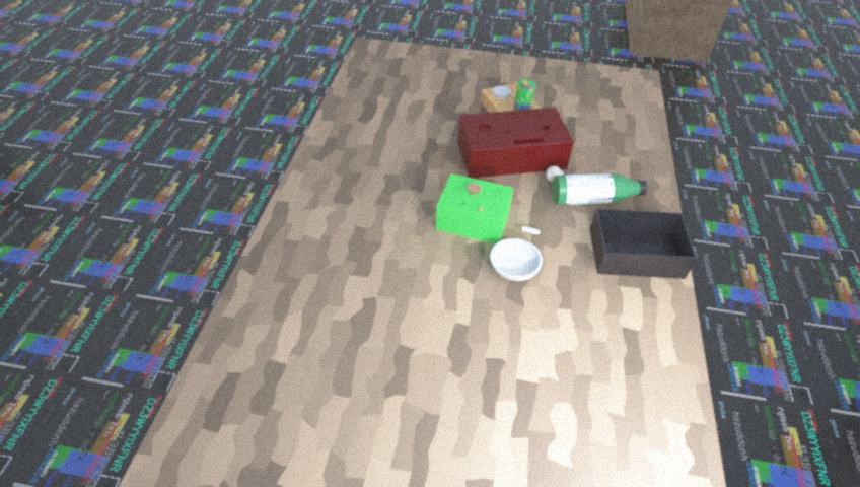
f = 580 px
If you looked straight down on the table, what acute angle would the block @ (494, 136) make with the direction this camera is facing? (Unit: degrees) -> 79 deg
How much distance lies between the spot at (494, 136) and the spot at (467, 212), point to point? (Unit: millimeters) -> 216mm
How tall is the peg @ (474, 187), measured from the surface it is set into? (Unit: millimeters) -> 7mm
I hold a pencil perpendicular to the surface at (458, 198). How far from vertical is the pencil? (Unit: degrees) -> 2 deg
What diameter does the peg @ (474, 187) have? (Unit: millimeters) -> 24mm
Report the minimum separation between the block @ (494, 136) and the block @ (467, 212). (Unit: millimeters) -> 69mm
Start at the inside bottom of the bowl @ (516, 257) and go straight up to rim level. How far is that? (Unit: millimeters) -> 23mm
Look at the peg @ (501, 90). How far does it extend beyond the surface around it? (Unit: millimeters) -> 10mm
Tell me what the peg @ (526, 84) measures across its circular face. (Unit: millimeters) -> 39mm
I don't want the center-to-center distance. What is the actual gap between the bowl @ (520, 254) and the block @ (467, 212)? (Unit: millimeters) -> 12mm
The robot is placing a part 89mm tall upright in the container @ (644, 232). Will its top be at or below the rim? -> No
